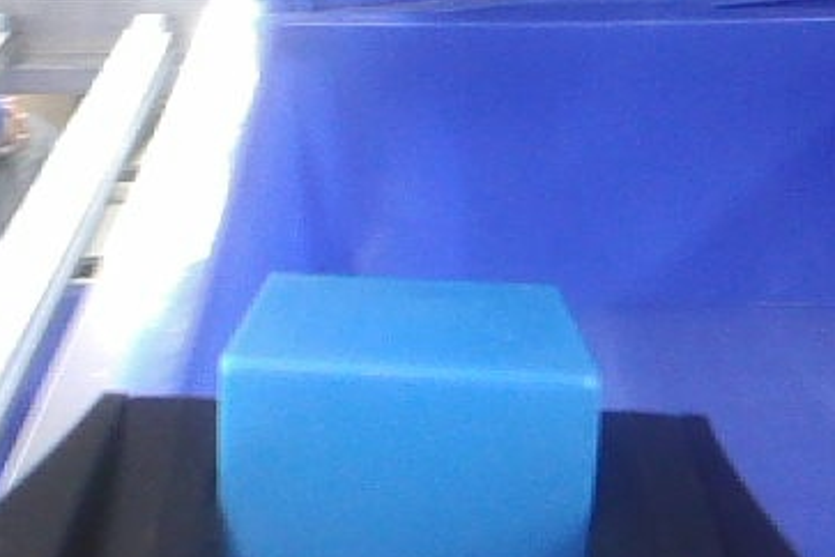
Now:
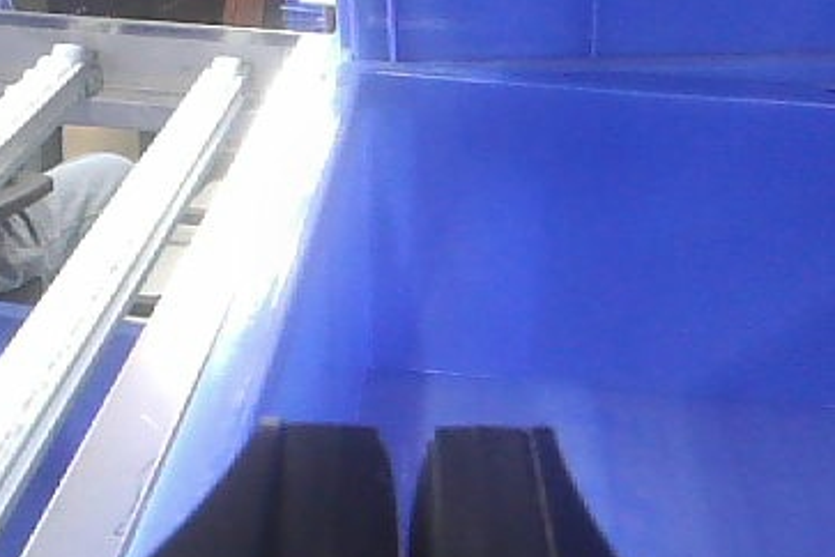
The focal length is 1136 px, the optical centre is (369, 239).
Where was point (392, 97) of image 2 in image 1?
[306, 47]
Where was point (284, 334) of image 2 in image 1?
[212, 286]
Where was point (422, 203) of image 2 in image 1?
[346, 146]
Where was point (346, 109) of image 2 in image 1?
[264, 61]
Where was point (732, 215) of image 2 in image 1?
[641, 132]
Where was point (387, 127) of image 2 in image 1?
[306, 76]
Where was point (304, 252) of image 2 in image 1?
[228, 205]
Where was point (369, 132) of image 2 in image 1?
[289, 82]
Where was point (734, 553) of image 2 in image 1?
hidden
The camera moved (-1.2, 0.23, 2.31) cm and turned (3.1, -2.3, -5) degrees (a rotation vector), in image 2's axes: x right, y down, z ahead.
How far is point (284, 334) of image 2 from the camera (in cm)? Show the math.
Match in image 1: (212, 286)
Lens distortion: small
With the camera's turn undone = (212, 286) rotated by (-3.1, 2.3, 5) degrees = (252, 335)
Parallax in x = 252 − 284 = -32 px
Pixels from centre = 252 − 369 = -117 px
Depth = (focal length × move right − pixels from centre × move ahead) ÷ parallax = (1136 × (-1.2) − (-117) × 2.31) ÷ (-32) = (-1363.2 − (-270.27)) ÷ (-32) = -1092.93 ÷ (-32) = 34.2 cm
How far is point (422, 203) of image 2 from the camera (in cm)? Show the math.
Match in image 1: (346, 146)
Lens distortion: small
With the camera's turn undone = (346, 146) rotated by (-3.1, 2.3, 5) degrees = (397, 208)
Parallax in x = 397 − 422 = -25 px
Pixels from centre = 397 − 369 = 28 px
Depth = (focal length × move right − pixels from centre × move ahead) ÷ parallax = (1136 × (-1.2) − 28 × 2.31) ÷ (-25) = (-1363.2 − 64.68) ÷ (-25) = -1427.88 ÷ (-25) = 57.1 cm
